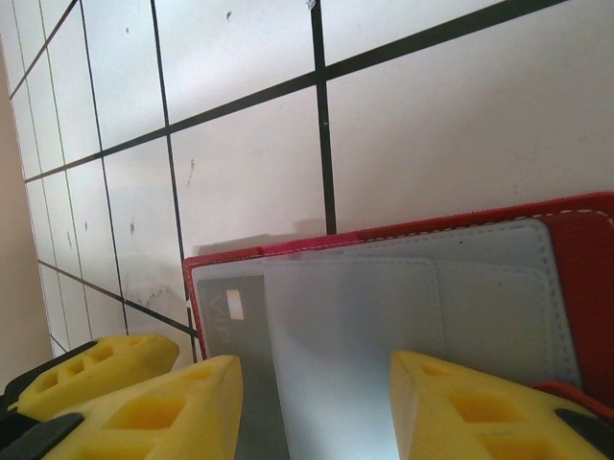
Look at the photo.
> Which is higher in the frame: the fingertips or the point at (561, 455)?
the fingertips
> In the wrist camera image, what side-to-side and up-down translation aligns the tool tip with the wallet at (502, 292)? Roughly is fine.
right 0.04 m, up 0.03 m
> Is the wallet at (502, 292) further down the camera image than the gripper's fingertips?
no
